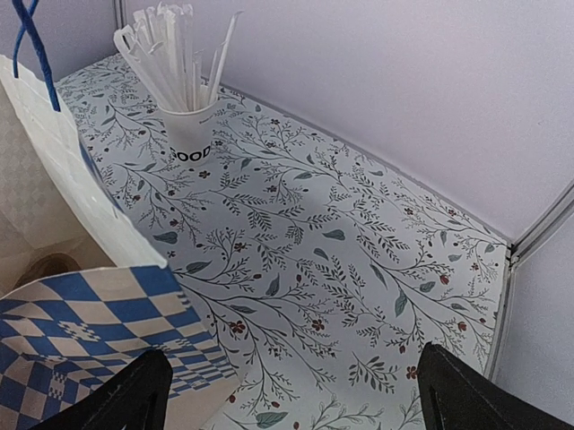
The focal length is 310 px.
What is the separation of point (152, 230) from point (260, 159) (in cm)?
21.0

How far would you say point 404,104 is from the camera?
0.474m

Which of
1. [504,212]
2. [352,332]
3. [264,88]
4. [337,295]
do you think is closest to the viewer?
[352,332]

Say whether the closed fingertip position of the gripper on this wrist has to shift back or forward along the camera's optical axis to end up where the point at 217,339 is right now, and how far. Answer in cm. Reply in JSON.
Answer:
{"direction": "forward", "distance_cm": 21.1}

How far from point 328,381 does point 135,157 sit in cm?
43.9

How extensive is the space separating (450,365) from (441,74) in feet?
1.519

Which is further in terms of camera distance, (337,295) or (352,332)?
(337,295)

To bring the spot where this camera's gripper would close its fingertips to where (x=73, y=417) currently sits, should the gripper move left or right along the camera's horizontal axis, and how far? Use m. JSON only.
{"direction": "left", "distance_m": 0.054}

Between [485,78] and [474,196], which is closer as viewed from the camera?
[485,78]

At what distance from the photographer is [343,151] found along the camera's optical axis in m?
0.541

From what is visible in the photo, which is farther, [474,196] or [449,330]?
[474,196]

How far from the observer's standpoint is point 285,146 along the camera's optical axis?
52.5cm

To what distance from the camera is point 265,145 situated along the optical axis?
520mm

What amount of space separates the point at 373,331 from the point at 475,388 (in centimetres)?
29.0

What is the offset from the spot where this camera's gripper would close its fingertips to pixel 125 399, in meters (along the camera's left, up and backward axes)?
(0.048, -0.001, 0.026)

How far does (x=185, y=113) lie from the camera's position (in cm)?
37.3

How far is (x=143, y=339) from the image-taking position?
3.47 inches

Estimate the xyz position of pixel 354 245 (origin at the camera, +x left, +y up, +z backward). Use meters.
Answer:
(-0.090, -0.045, -0.409)

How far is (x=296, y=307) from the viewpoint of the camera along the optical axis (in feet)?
1.118

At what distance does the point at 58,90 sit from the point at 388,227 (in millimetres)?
826

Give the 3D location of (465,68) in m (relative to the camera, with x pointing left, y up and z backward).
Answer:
(-0.270, 0.220, -0.376)

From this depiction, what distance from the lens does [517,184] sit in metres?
0.425

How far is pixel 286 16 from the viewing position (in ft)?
1.596

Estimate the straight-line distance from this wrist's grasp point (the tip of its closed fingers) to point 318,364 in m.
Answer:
0.237

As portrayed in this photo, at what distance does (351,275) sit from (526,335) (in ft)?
0.955

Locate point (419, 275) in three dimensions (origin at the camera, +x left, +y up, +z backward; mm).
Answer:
(-180, -86, -390)

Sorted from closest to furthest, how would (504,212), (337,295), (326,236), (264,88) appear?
(337,295), (326,236), (504,212), (264,88)
